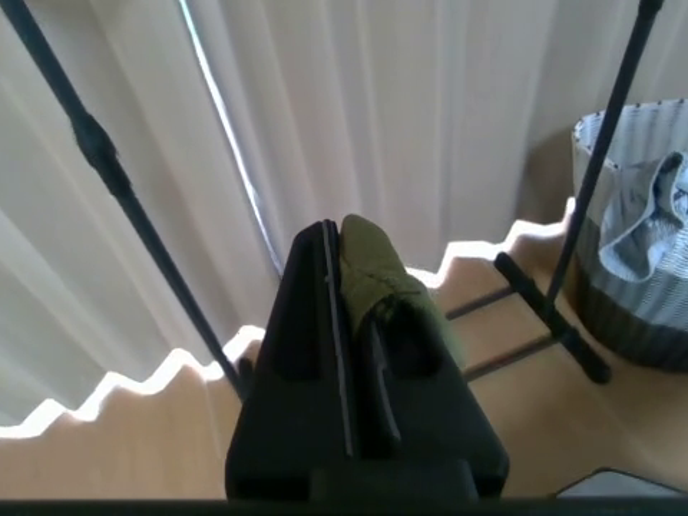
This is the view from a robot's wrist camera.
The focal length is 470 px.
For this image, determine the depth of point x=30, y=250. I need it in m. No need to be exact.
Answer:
0.78 metres
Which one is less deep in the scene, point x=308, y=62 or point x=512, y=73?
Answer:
point x=308, y=62
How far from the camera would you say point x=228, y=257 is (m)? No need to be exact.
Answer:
0.96 metres
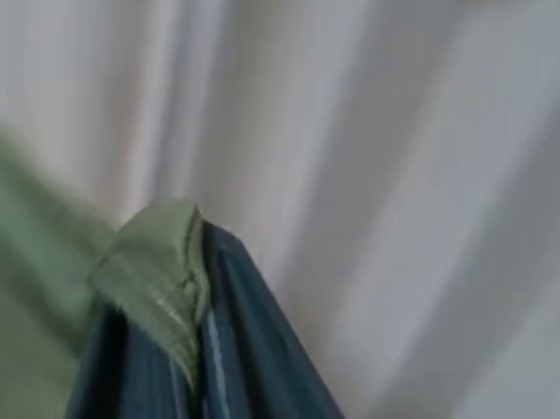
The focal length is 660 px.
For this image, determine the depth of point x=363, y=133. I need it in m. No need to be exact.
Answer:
0.74 metres
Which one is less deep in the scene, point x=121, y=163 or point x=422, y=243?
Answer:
point x=422, y=243
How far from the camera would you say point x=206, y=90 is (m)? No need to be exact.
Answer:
0.80 metres
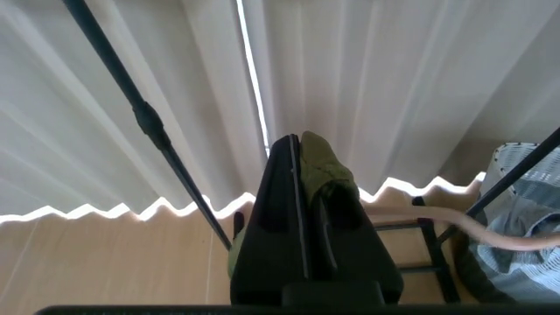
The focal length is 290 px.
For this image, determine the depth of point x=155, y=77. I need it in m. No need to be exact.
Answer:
0.66 metres
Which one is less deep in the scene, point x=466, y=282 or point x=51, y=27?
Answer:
point x=51, y=27
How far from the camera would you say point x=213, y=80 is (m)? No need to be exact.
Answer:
0.66 metres
